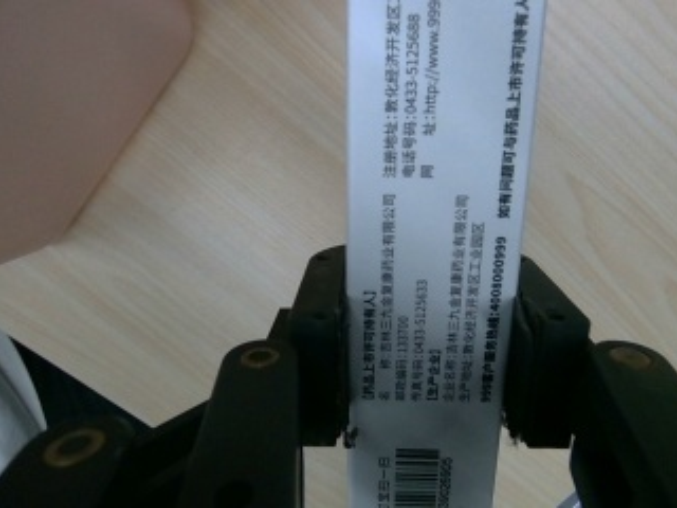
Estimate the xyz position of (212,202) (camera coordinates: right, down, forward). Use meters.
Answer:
(-0.064, -0.027, 0.241)

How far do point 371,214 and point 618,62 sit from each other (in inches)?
8.25

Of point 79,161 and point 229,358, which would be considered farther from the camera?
point 79,161

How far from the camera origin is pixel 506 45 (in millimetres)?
67

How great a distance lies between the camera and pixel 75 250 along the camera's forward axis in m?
0.251

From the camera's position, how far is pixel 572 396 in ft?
0.240

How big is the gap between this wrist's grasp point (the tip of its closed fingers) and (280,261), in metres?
0.145

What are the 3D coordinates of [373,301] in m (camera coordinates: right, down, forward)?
(0.006, 0.008, 0.081)

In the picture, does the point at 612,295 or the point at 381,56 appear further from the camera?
the point at 612,295

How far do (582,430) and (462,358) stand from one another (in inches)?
0.88

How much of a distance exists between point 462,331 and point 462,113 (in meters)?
0.037

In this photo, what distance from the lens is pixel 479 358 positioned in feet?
0.269

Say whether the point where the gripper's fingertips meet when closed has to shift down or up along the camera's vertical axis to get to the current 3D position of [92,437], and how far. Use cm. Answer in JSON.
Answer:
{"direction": "down", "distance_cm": 1.7}

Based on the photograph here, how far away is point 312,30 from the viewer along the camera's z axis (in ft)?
0.716

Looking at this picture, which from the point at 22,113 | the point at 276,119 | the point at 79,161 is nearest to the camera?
the point at 22,113

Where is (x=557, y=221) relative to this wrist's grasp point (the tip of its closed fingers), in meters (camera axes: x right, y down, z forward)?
(0.098, -0.024, 0.123)

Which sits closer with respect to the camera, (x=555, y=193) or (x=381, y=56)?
(x=381, y=56)

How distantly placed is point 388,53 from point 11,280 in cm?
26.3

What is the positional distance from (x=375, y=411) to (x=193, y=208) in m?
0.183

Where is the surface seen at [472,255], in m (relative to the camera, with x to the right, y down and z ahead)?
(0.023, 0.000, 0.077)

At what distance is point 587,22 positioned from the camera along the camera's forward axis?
0.210 m

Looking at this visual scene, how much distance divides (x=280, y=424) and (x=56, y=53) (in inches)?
5.31

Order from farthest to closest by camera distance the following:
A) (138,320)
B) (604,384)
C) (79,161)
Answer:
(138,320)
(79,161)
(604,384)

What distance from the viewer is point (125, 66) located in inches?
7.02

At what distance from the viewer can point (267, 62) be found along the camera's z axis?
22.3cm

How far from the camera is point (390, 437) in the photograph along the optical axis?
0.089m

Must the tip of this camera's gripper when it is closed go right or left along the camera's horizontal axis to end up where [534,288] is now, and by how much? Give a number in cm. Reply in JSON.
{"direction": "right", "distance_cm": 1.8}
